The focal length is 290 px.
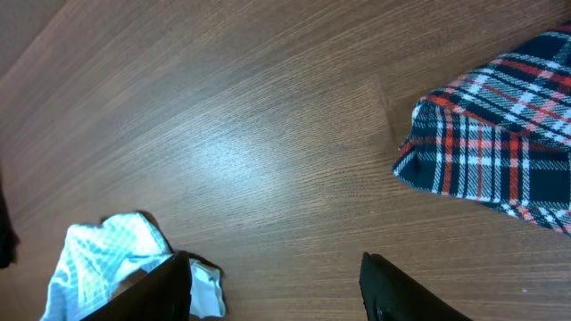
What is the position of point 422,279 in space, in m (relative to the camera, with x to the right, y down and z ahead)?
(0.119, 0.102, 0.245)

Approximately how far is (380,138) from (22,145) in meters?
0.632

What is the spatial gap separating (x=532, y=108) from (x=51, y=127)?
618 mm

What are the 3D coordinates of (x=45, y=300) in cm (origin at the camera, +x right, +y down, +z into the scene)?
(-46.8, 27.7, 56.5)

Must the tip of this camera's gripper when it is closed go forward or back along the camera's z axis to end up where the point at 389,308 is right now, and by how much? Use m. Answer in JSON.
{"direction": "back", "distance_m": 0.021}

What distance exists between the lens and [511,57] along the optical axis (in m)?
0.179

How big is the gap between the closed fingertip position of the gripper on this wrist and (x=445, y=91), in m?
0.163

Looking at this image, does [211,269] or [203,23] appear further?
[211,269]

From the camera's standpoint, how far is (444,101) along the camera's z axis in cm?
18.7

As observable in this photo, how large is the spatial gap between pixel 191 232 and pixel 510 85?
1.126 ft

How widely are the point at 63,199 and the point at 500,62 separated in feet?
2.003

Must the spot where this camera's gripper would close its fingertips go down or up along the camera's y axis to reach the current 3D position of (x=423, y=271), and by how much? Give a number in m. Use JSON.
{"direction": "down", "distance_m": 0.060}

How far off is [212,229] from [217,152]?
94 millimetres

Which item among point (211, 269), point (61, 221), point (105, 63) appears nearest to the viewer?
point (211, 269)

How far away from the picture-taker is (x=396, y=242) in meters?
0.251

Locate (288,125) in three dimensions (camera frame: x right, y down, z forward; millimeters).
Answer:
(6, -34, 283)

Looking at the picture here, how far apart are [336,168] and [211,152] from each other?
5.81 inches

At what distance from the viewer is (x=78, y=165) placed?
0.457 meters

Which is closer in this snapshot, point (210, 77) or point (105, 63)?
point (210, 77)

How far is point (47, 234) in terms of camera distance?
1.737 ft

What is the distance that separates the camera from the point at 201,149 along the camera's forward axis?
33.7cm

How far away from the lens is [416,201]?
24.0 centimetres

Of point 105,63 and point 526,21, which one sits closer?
point 526,21

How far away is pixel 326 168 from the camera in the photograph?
27.2 cm

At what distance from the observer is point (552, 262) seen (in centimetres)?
20.4

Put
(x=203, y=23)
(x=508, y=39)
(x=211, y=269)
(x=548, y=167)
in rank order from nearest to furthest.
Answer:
(x=548, y=167) → (x=508, y=39) → (x=203, y=23) → (x=211, y=269)

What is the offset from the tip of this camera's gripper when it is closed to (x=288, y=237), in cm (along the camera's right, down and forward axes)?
(0.6, 4.6, 20.4)
